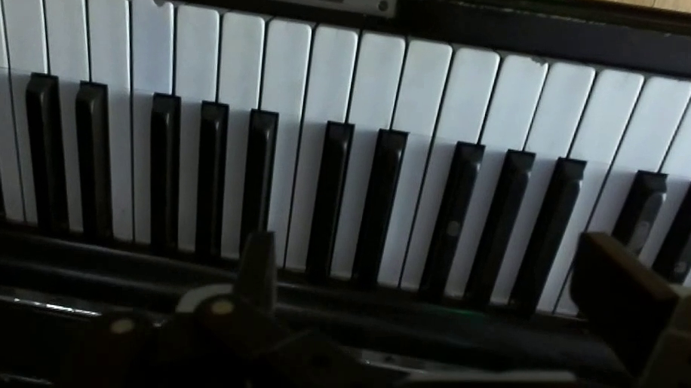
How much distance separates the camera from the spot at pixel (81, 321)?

278 mm

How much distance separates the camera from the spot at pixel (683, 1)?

932 mm

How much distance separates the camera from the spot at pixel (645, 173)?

296 mm

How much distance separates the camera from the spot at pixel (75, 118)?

303 mm

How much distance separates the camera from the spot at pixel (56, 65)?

293 mm

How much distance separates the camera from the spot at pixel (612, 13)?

302 mm

